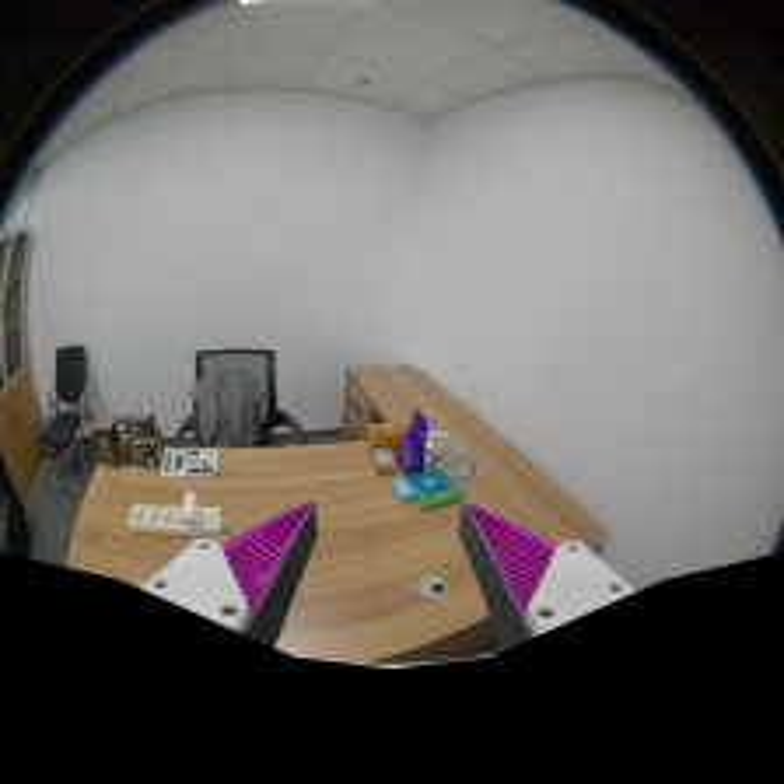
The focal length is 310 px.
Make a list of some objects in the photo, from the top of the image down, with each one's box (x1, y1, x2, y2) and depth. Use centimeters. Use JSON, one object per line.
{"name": "black chair", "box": [175, 350, 308, 448], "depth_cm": 138.5}
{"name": "gray backpack", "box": [192, 371, 262, 448], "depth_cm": 119.7}
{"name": "wooden cabinet", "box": [343, 371, 385, 441], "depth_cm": 161.1}
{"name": "purple bag", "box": [396, 410, 427, 476], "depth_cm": 93.9}
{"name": "orange cardboard box", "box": [368, 424, 406, 452], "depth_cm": 102.5}
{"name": "green packet", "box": [406, 466, 466, 508], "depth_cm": 86.6}
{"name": "blue packet", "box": [388, 480, 416, 504], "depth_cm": 85.4}
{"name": "white power strip", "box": [130, 504, 220, 536], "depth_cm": 58.1}

